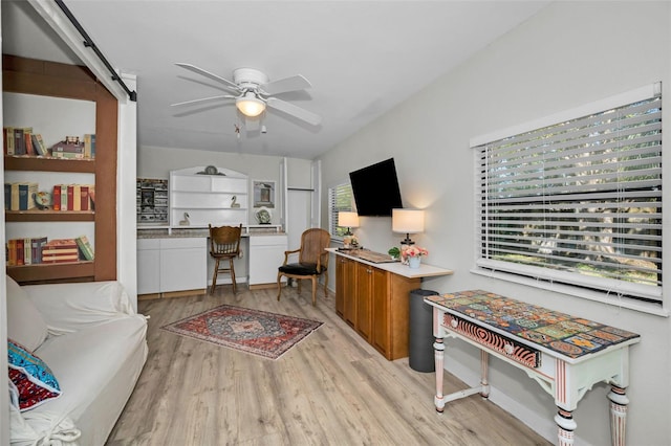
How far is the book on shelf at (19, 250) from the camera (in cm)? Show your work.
Edges: (20, 238), (20, 265)
Real size ≈ 20.7 cm
Apparent size = 265 - 238 = 27 px
Focal length ≈ 290 px
Distance = focal length * real size / apparent size = 290 * 20.7 / 27 = 222.3 cm
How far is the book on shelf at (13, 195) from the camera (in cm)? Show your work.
Edges: (11, 183), (12, 210)
Real size ≈ 21.5 cm
Apparent size = sqrt((12 - 11)^2 + (210 - 183)^2) = 27 px
Distance = focal length * real size / apparent size = 290 * 21.5 / 27 = 230.9 cm
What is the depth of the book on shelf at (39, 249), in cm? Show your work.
Edges: (39, 237), (39, 263)
Real size ≈ 21.2 cm
Apparent size = 263 - 237 = 26 px
Distance = focal length * real size / apparent size = 290 * 21.2 / 26 = 236.5 cm
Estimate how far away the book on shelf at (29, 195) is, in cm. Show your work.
Edges: (28, 182), (28, 210)
Real size ≈ 21.7 cm
Apparent size = 210 - 182 = 28 px
Distance = focal length * real size / apparent size = 290 * 21.7 / 28 = 224.8 cm
